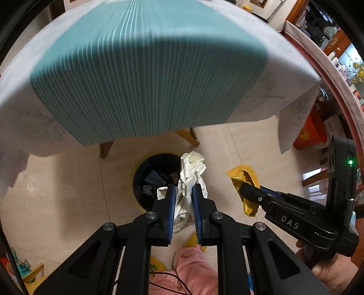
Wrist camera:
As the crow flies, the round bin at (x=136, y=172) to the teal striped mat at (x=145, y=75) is 40.3 cm.
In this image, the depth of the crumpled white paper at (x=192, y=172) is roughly 13.7 cm.
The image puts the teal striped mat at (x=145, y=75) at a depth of 9.6 cm.
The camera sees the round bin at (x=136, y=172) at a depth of 45.8 cm.
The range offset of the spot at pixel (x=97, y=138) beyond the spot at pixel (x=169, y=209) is 7.5 cm.
